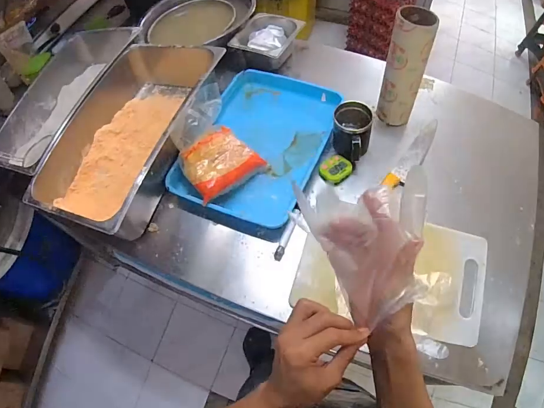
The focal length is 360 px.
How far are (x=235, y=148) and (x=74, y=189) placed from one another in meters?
0.445

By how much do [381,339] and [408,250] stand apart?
0.097m

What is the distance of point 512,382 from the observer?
1172 mm

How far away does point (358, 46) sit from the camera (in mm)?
1945

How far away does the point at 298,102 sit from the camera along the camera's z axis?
0.906 m

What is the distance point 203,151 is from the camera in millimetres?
761

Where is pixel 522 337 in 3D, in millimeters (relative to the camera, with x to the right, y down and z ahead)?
(1076, 554, 1207)

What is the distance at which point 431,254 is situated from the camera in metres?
0.704

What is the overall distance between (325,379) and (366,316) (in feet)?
0.257

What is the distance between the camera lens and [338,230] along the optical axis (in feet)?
1.235

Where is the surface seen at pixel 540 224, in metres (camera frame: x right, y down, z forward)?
(1.372, 0.061, 1.493)

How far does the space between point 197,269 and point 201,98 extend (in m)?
1.150

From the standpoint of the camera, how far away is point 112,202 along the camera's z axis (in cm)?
86.4

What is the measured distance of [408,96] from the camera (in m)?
0.771

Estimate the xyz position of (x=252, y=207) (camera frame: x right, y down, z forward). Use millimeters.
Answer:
(-41, 8, 766)

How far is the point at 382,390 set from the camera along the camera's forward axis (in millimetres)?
349
